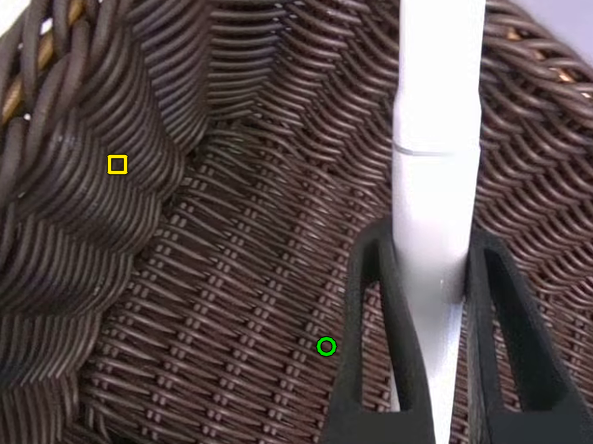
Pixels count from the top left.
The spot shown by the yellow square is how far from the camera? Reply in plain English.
I'd say 16.2 cm.
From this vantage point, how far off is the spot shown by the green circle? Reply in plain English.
Looks like 22.1 cm.
